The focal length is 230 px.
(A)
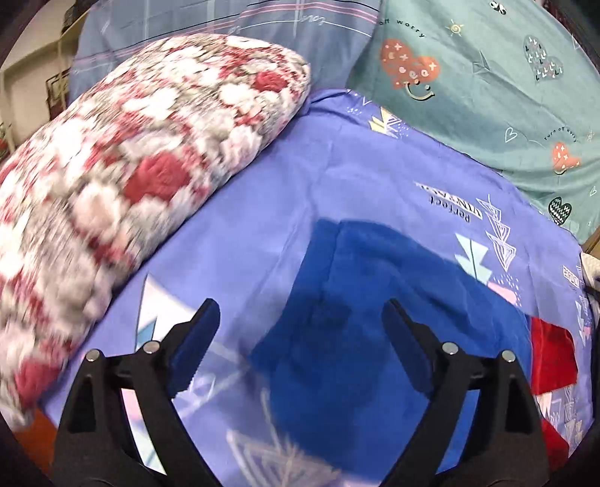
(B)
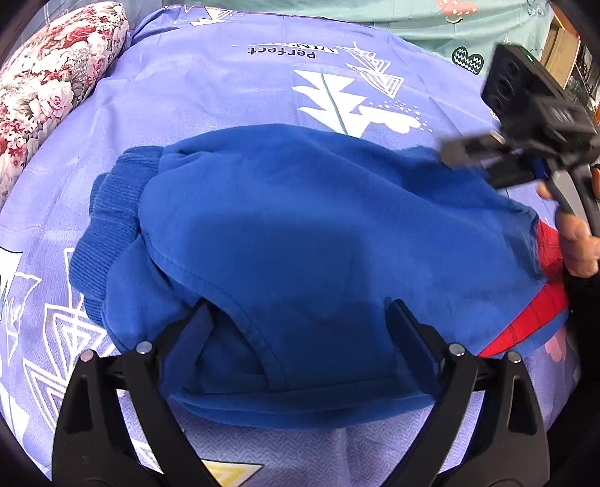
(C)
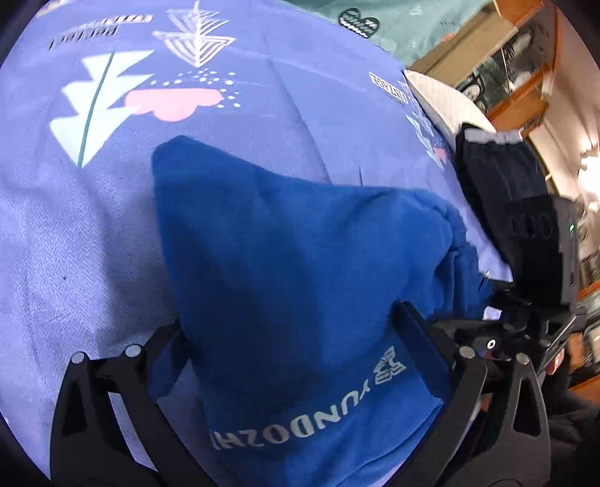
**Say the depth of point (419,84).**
~52.3cm

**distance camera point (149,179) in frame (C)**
~11.7cm

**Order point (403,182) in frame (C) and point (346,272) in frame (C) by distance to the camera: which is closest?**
point (346,272) in frame (C)

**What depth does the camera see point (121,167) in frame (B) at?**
~9.7cm

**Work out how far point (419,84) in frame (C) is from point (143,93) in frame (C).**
~72.6cm

